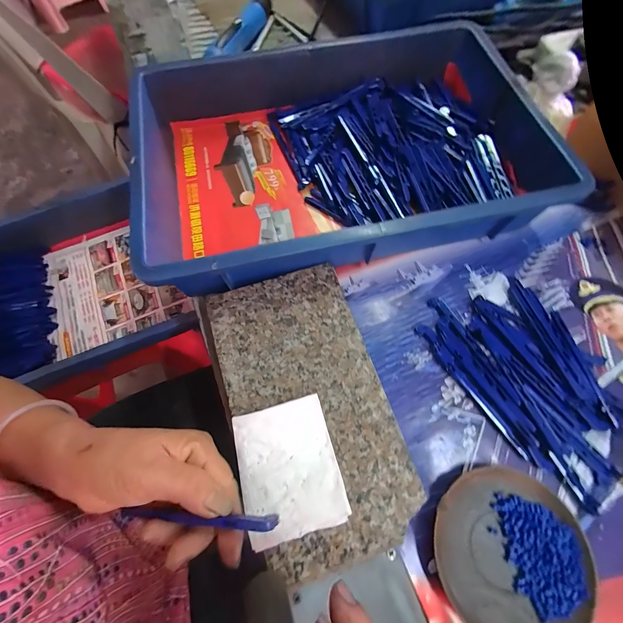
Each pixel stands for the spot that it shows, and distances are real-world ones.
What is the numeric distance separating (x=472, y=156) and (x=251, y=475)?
0.420 meters

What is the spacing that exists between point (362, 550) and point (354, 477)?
0.155 ft

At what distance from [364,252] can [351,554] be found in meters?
0.252

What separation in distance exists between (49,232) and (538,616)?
0.788 meters

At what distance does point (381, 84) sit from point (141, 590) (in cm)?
63.3

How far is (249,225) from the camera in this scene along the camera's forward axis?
344mm

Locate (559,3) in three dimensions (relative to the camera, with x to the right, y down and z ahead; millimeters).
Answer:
(376, -467, 438)

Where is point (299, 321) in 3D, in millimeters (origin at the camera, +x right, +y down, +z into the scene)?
(-11, 10, 278)

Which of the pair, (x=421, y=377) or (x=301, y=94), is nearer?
(x=421, y=377)

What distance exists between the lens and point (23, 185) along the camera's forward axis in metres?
1.311

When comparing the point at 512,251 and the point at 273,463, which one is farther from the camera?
the point at 512,251

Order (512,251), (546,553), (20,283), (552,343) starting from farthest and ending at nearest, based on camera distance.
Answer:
1. (20,283)
2. (512,251)
3. (552,343)
4. (546,553)

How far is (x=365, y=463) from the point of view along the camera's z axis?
0.769 feet

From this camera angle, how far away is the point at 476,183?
350 mm

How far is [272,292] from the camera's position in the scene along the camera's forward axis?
0.290 meters

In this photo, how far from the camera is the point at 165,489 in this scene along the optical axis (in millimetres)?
180

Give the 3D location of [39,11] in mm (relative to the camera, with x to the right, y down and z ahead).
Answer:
(-1592, -1757, 1692)

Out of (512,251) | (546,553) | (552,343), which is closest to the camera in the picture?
(546,553)

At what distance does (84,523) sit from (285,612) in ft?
0.658

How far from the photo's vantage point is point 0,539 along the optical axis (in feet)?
0.594

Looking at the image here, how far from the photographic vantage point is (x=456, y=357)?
0.282 metres

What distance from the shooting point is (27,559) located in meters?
0.187

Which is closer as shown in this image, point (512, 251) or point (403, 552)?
point (403, 552)
